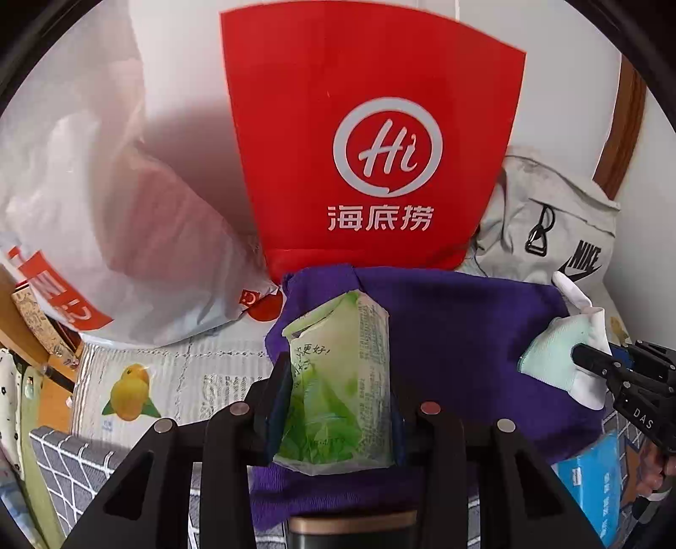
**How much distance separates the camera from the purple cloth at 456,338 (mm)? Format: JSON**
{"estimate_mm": 245}

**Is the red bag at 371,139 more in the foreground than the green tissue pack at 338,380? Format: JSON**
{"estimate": false}

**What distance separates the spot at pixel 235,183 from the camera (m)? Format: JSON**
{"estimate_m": 0.272}

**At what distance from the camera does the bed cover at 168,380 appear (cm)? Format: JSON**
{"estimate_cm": 21.1}

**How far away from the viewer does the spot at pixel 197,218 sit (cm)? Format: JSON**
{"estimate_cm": 18.6}

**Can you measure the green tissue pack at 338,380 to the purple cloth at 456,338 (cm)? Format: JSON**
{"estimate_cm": 19.7}

